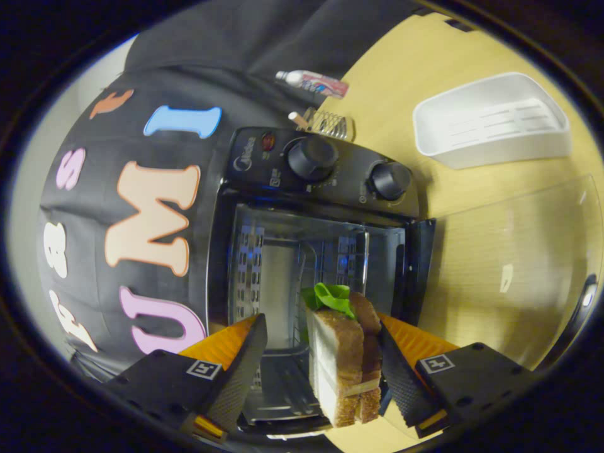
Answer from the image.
So how far away from us is point x=270, y=112 in this picture? A rough figure will do.
Answer: 717mm.
what is distance of the square marker tag at pixel x=203, y=370 to the camera
A rough figure will do.
Answer: 57mm.
Tell me the distance from the camera to the tube at pixel x=313, y=82. A rough figure will do.
Answer: 384mm.
Is point x=176, y=107 further away from the camera than the sandwich at pixel x=344, y=358? (Y/N)
Answer: Y.
